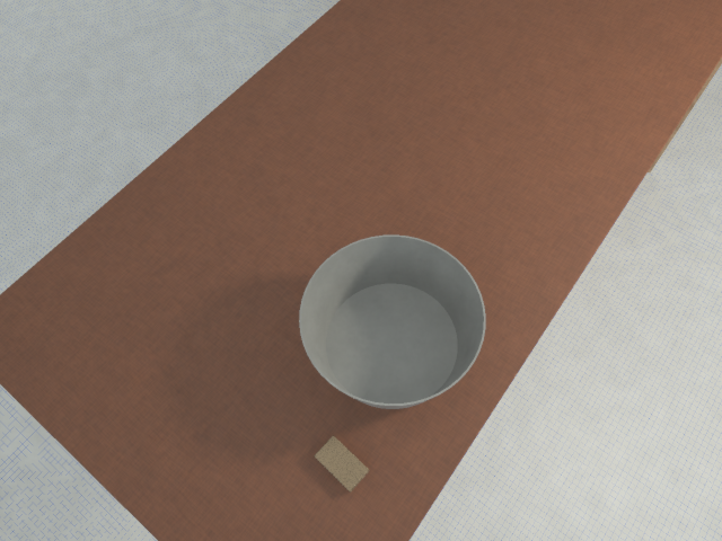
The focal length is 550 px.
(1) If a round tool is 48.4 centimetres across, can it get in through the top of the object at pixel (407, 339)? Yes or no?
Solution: no
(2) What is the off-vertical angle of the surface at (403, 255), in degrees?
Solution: 12 deg
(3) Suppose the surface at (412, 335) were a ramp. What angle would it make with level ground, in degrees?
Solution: 0 deg
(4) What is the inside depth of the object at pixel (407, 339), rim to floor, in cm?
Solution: 9.9 centimetres
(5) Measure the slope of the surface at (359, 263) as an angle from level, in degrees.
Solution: 78 deg
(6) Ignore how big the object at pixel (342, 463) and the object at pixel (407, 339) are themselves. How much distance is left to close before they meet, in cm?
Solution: 5.4 centimetres
